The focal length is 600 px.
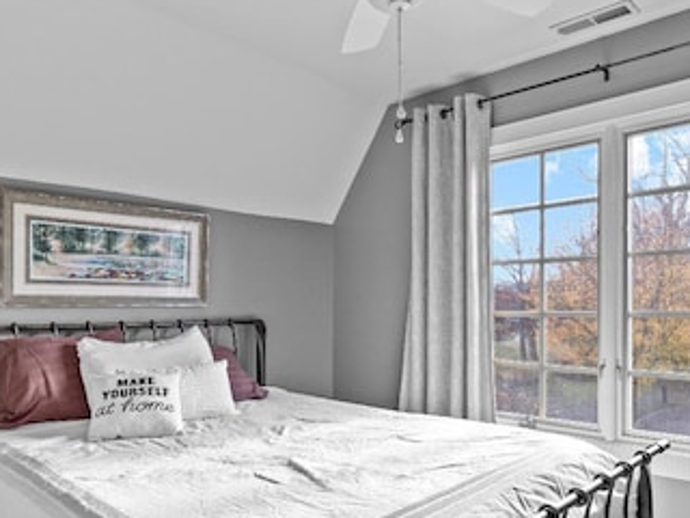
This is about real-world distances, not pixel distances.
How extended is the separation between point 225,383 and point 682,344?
207cm

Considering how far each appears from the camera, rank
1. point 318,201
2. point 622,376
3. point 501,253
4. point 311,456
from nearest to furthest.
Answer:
point 311,456 → point 622,376 → point 501,253 → point 318,201

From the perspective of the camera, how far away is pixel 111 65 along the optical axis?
9.18ft

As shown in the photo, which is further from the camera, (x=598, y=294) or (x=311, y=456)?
(x=598, y=294)

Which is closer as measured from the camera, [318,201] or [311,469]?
[311,469]

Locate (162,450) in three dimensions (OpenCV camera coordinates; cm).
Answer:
(-63, 67, 205)

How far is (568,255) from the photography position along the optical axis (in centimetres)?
309

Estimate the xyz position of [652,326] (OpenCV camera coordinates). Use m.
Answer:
(1.43, 0.33, 2.77)

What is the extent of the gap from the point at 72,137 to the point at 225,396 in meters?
1.40

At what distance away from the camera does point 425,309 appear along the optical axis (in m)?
3.47

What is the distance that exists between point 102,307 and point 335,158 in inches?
66.4

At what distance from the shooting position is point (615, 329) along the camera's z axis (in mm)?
2848

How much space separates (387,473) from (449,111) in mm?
2342

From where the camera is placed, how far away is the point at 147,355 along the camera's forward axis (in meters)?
2.62

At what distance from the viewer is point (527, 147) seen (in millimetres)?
3260

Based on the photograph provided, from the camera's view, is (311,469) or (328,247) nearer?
(311,469)

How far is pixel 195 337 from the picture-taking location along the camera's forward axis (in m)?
2.86

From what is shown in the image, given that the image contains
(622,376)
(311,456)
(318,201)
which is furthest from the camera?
(318,201)

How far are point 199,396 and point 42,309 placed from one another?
0.96 meters

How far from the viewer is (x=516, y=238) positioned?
10.9 feet

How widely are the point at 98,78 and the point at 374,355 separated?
7.20 feet

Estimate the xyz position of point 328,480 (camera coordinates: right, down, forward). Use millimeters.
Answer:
(-45, 630, 1649)

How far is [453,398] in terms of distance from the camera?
127 inches
